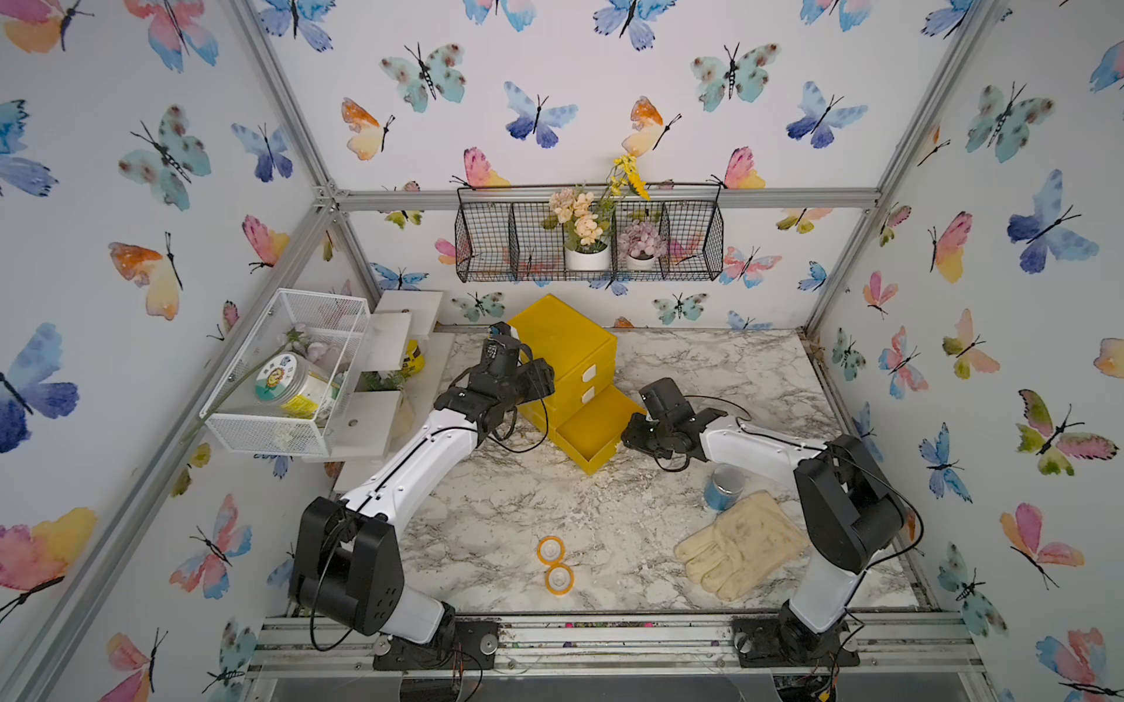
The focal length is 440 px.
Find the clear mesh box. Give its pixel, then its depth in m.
(318, 341), 0.762 m
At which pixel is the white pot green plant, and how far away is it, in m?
(369, 381), 0.966 m
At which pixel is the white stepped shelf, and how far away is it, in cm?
(402, 374), 96.8 cm
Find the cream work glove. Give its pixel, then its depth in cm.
(726, 554), 84.7 cm
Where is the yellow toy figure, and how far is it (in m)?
(414, 359), 1.081 m
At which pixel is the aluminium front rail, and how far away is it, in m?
(677, 642), 0.769 m
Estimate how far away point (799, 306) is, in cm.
120.7
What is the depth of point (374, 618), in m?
0.44
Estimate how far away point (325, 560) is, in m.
0.46
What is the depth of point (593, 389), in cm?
95.3
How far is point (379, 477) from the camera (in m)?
0.48
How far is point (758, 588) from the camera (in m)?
0.81
